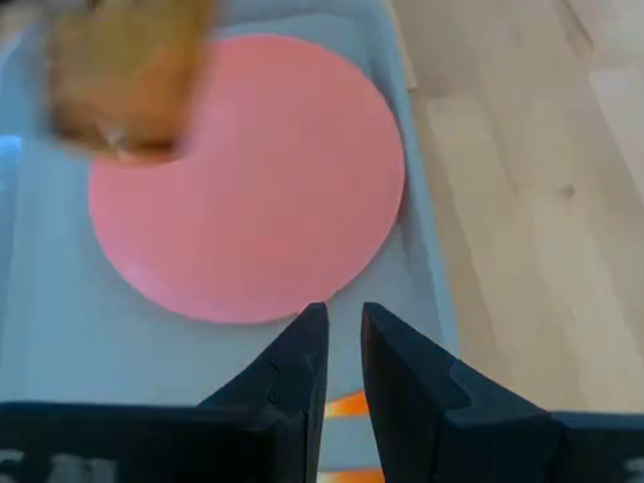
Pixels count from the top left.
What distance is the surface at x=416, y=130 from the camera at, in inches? It's about 14.6 inches away.
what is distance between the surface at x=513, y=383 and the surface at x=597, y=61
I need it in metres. Looks like 0.291 metres.
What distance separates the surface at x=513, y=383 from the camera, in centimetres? Looks like 30.6 centimetres.
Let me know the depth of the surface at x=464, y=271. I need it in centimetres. About 33.2 centimetres from the camera.
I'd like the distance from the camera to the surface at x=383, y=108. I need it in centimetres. Maybe 35.4 centimetres.
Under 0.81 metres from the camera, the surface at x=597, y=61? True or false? True.
